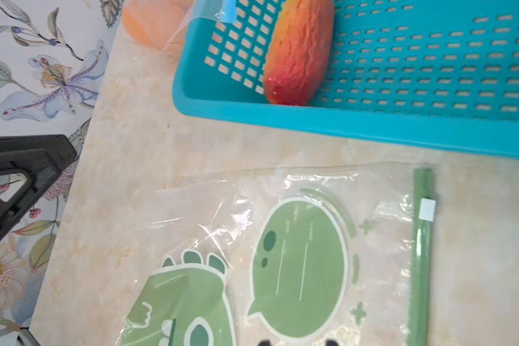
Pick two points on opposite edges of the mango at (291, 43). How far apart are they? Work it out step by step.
Real span: about 5.2 cm
Edge pixels: (271, 39), (329, 53)
Apparent span = sqrt((329 - 271)^2 + (53 - 39)^2) = 60 px
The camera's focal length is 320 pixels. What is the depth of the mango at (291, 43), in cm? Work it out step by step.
Distance from the camera = focal length * real span / apparent span = 320 * 5.2 / 60 = 27.7 cm
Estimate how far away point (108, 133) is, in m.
0.590
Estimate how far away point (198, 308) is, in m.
0.347
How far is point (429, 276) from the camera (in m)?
0.221
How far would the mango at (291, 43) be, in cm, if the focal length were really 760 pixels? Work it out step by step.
Distance from the camera = focal length * real span / apparent span = 760 * 5.2 / 60 = 65.9 cm
